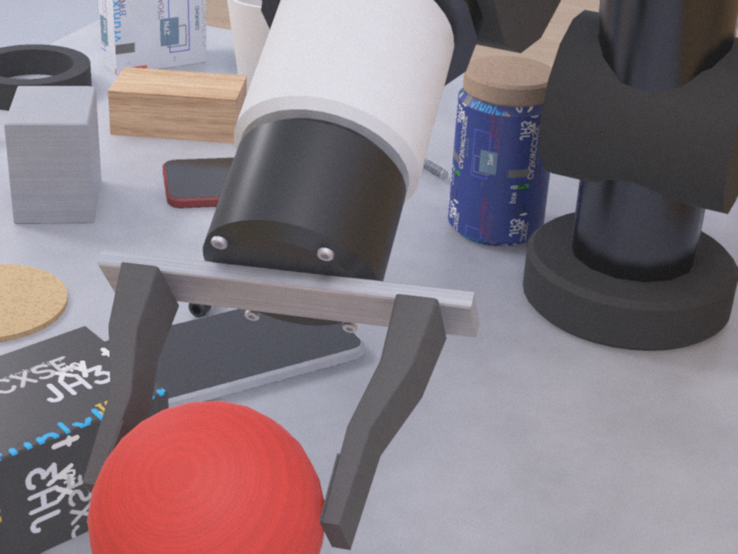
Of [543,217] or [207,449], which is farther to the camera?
[543,217]

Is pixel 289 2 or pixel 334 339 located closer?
pixel 289 2

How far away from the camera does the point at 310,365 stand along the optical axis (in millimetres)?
749

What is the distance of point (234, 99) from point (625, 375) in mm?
420

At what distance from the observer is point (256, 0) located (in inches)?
44.63

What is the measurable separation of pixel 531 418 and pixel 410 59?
34.6cm

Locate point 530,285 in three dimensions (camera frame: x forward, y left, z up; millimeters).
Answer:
(824, -104, -5)

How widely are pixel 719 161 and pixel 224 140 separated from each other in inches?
17.78

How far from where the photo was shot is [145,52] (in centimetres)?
117.4

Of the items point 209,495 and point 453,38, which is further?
point 453,38

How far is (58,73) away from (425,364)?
858mm

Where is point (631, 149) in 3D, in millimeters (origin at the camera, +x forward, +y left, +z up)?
(747, -153, 74)

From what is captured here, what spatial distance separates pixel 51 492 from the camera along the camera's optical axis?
59.5 centimetres

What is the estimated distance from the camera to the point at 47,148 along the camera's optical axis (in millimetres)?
876

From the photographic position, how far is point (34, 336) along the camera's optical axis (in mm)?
774

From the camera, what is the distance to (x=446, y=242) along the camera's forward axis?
35.72 inches

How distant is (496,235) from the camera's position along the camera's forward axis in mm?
895
